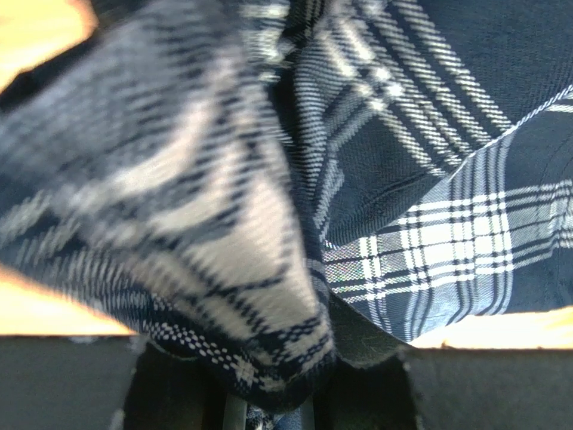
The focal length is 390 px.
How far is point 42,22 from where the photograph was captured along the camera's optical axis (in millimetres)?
154

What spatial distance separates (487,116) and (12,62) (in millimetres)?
200

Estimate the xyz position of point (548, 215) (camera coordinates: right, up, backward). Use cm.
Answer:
(13.8, 0.0, -20.5)

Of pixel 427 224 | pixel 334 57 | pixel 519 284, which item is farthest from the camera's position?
pixel 519 284

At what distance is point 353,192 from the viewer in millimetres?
166

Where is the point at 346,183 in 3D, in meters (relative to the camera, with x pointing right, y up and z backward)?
(0.025, 0.013, -0.165)

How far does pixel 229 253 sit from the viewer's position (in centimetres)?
7.8

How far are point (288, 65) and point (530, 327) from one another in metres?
0.28

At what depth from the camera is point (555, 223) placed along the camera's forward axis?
0.21 m

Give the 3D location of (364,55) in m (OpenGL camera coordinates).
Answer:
(0.031, 0.063, -0.154)

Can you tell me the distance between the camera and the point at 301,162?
0.15m

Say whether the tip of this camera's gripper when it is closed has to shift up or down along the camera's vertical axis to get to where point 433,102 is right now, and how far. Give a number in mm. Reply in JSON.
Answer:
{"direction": "up", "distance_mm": 67}

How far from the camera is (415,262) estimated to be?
0.582ft

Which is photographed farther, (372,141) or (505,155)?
(505,155)

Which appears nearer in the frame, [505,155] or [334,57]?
[334,57]

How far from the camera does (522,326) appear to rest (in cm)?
29.5

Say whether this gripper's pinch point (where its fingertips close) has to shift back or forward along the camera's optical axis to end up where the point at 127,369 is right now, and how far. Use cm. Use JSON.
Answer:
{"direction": "back", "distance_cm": 10.6}

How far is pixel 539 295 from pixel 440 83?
136mm

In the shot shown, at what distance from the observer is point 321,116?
0.509ft

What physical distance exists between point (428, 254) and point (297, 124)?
0.09 meters

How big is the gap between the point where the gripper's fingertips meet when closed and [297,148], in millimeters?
48

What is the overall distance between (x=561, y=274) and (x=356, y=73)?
0.17 m

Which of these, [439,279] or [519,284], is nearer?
[439,279]

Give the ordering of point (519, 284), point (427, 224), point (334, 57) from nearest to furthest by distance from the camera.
point (334, 57), point (427, 224), point (519, 284)

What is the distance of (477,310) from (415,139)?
94 mm

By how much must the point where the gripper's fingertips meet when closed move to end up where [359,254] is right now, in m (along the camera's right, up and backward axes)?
(0.037, 0.003, -0.024)

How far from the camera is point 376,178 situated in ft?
0.55
